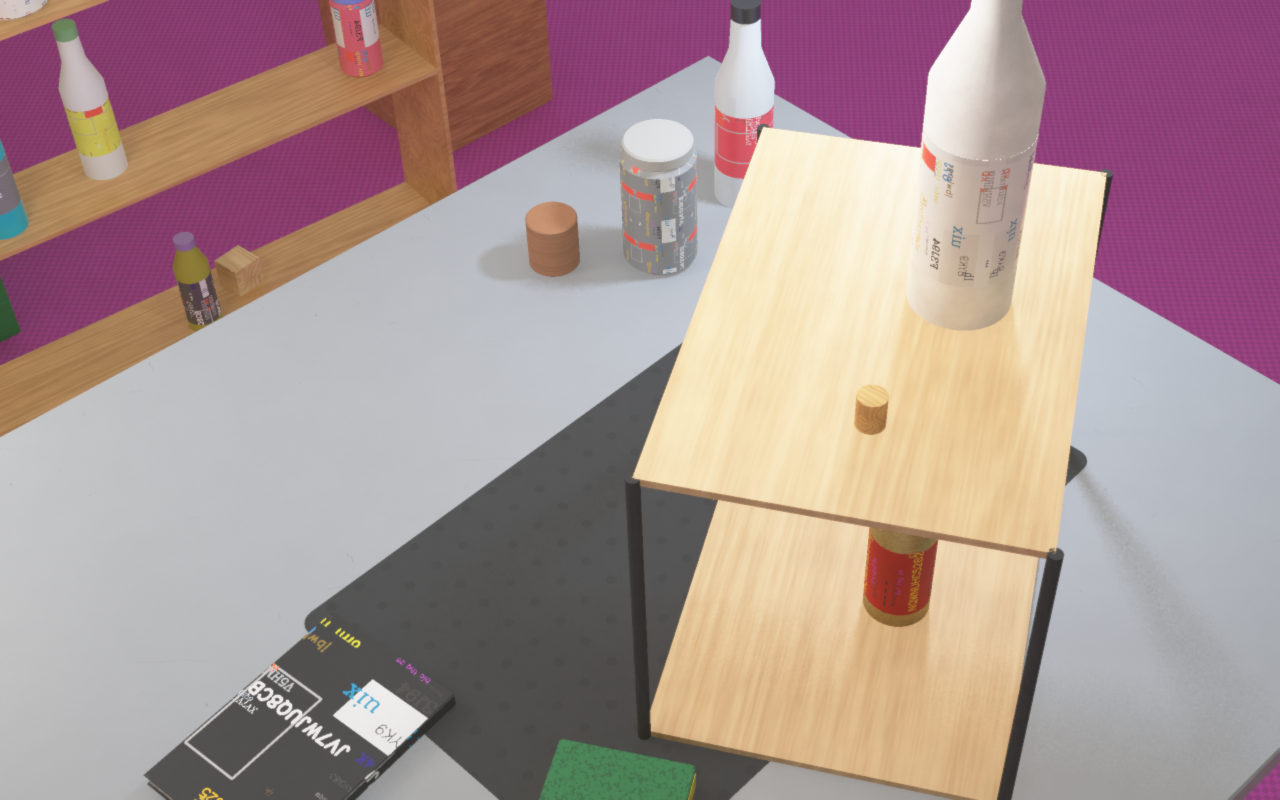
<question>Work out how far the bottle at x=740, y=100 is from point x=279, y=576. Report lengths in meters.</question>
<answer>Looks like 0.7 m.</answer>
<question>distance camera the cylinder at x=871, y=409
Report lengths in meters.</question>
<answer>Estimated at 1.2 m.</answer>
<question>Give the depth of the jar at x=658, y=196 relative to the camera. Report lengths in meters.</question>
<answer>Approximately 1.7 m.</answer>
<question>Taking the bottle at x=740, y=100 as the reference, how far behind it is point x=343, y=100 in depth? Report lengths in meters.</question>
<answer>I'd say 0.8 m.</answer>
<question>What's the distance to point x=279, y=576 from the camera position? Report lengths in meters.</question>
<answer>Point x=279, y=576 sits about 1.5 m away.</answer>
